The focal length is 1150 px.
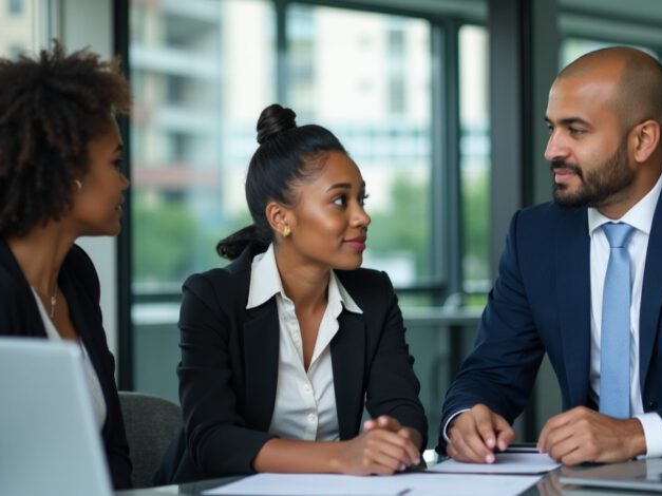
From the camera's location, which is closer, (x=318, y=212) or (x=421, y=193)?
(x=318, y=212)

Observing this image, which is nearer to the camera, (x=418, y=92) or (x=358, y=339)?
(x=358, y=339)

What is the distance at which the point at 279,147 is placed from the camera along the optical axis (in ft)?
8.44

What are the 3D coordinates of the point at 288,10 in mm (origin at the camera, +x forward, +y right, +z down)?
(7424, -273, -1538)

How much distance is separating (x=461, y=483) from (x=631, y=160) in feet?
3.30

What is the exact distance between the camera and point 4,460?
1.60 metres

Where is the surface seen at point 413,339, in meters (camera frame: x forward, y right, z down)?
(6.48, 0.47, 0.52)

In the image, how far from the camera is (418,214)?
26.9ft

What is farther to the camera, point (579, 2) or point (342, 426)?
point (579, 2)

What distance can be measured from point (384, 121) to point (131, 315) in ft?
13.4

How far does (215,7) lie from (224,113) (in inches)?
26.1

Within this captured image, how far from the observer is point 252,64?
7.33 meters

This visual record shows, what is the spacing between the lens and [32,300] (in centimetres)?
201

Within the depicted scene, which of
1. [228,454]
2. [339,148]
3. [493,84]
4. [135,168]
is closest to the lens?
[228,454]

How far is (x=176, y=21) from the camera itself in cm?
703

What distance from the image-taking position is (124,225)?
14.0ft

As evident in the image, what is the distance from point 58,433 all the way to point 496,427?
39.0 inches

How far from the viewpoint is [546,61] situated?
13.8ft

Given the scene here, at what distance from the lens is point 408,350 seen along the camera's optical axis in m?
2.59

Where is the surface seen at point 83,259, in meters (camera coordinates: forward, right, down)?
(2.39, -0.51, 0.02)

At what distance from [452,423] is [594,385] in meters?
0.40

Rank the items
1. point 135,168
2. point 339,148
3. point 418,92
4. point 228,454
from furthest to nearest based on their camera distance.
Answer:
point 418,92 → point 135,168 → point 339,148 → point 228,454

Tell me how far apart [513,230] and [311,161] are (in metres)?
0.53
